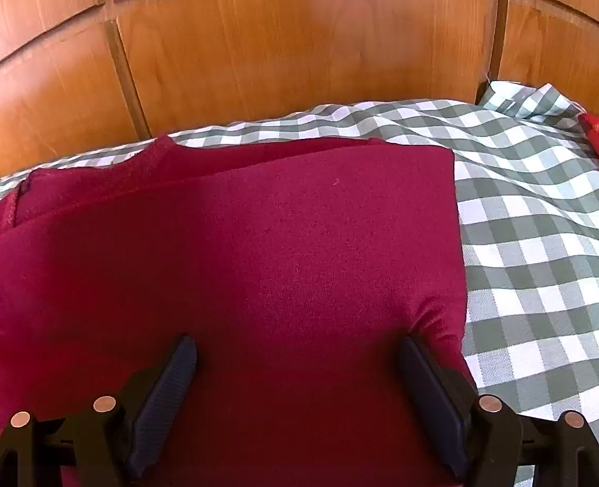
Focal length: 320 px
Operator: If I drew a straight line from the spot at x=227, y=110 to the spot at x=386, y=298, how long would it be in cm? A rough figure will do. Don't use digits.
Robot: Twenty-eight centimetres
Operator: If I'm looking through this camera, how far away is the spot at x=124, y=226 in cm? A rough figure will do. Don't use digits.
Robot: Fourteen centimetres
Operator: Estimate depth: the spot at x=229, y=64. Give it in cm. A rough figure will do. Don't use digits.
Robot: Twenty-eight centimetres
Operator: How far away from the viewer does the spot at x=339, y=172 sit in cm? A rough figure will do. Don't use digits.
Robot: Fourteen centimetres
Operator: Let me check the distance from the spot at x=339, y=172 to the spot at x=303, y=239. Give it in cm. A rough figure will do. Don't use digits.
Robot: Four centimetres
